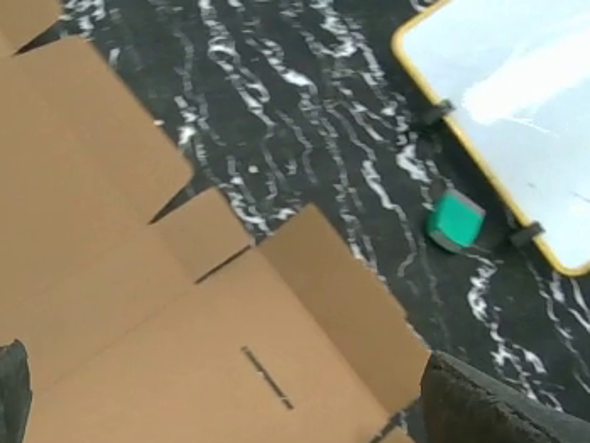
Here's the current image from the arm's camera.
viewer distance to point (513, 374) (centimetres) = 61
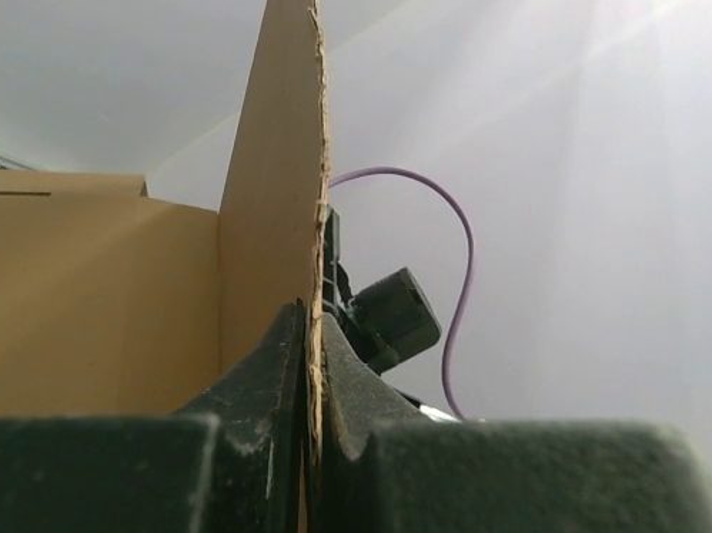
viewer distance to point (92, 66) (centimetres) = 67
